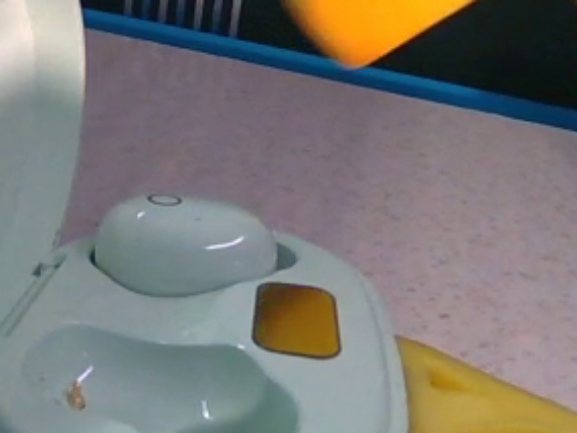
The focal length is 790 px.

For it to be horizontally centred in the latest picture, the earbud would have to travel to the right.
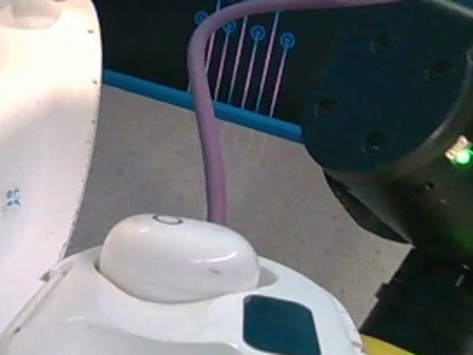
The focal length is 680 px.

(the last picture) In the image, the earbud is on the left.
